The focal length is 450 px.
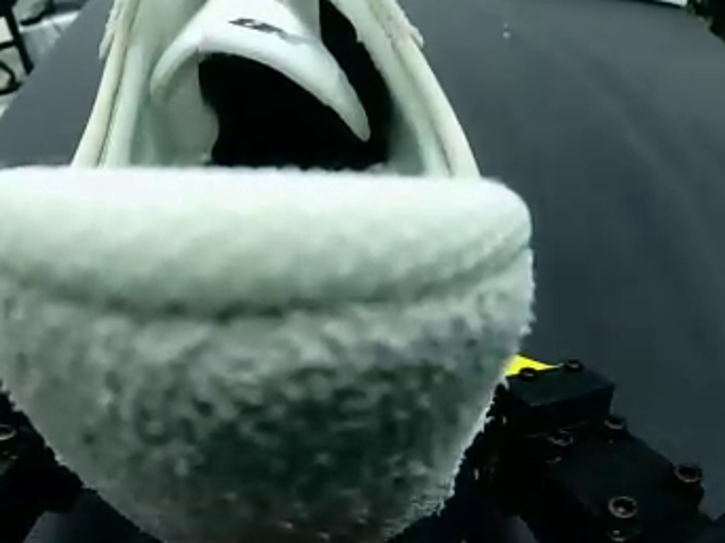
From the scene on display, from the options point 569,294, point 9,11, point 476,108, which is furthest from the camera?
point 9,11

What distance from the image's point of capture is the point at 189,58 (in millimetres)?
87

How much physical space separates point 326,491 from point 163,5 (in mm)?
106

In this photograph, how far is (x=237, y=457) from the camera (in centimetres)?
4.6

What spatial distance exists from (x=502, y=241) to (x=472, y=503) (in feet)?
0.305

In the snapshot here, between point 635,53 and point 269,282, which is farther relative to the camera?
point 635,53

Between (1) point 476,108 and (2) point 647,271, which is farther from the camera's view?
(1) point 476,108

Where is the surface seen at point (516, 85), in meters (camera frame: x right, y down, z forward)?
(0.094, -0.103, 0.234)

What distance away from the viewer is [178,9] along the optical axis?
92mm

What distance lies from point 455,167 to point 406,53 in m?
0.027

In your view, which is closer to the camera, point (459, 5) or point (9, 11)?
point (459, 5)

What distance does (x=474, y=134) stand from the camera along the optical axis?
20.4 centimetres

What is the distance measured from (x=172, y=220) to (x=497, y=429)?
73mm

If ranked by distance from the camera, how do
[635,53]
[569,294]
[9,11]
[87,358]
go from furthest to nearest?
[9,11] → [635,53] → [569,294] → [87,358]

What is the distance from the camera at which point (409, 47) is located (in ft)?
0.272

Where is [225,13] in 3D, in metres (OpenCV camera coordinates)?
(-0.033, -0.064, 0.095)

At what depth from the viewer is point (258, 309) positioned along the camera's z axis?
0.041 meters

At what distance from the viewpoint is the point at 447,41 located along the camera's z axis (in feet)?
0.860

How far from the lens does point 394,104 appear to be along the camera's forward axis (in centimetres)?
9.2

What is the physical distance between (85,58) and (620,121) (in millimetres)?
354

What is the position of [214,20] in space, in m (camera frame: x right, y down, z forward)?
(-0.035, -0.061, 0.092)

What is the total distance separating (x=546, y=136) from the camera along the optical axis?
0.207m

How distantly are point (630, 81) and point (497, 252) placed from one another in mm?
297
